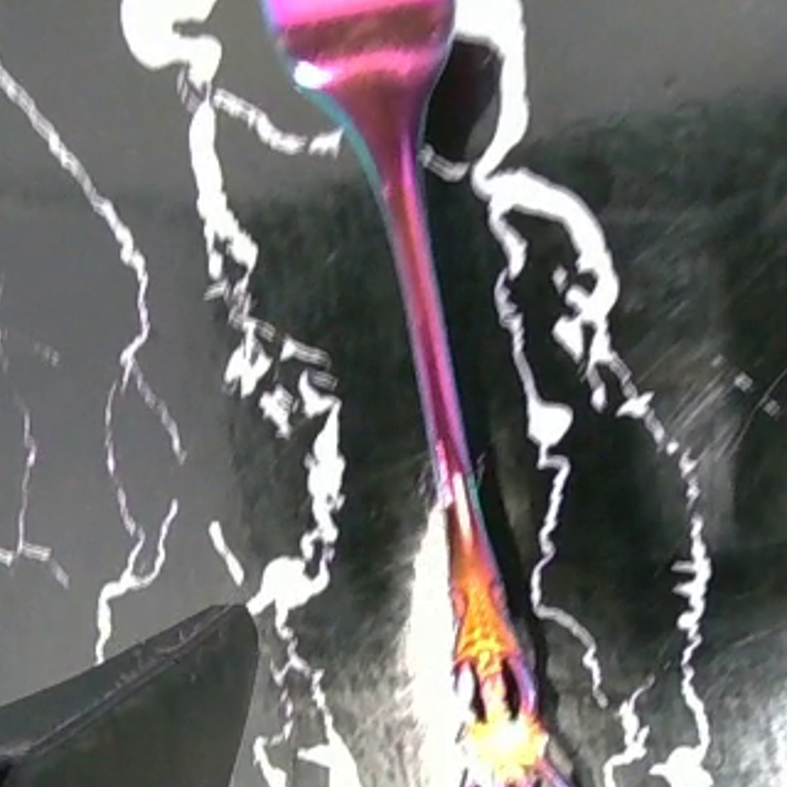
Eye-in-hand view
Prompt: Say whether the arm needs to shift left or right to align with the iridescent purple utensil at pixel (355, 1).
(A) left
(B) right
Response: (A) left

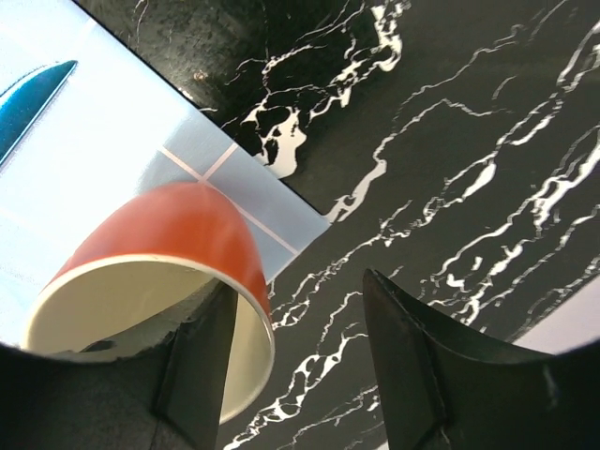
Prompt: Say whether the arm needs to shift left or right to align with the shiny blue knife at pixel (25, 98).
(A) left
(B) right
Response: (A) left

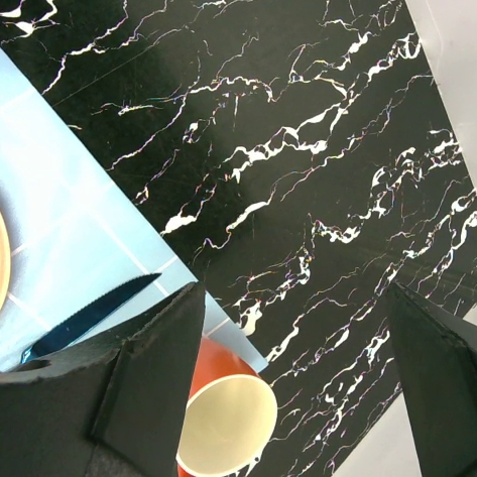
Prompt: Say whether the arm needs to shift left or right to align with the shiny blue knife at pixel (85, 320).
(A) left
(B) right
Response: (A) left

